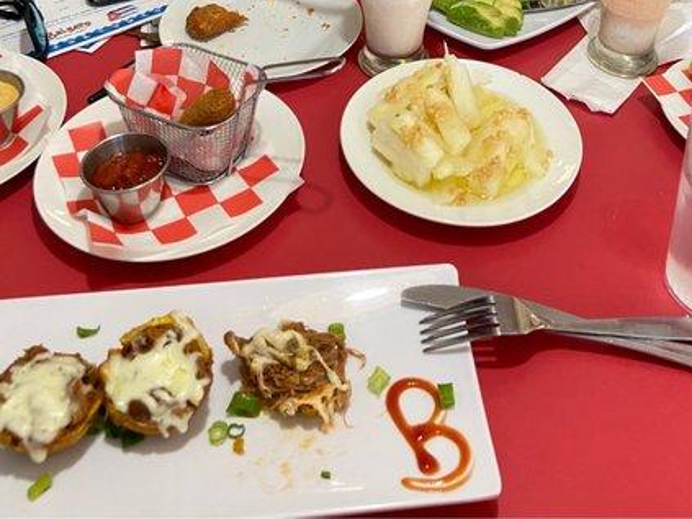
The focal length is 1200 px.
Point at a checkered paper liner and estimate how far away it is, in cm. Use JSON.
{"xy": [174, 203], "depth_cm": 81.3}
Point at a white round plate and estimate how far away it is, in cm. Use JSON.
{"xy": [267, 141], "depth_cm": 86.1}
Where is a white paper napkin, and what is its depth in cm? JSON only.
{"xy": [671, 45], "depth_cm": 99.2}
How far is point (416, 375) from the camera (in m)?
0.70
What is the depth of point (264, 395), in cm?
67.8
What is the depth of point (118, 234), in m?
0.78
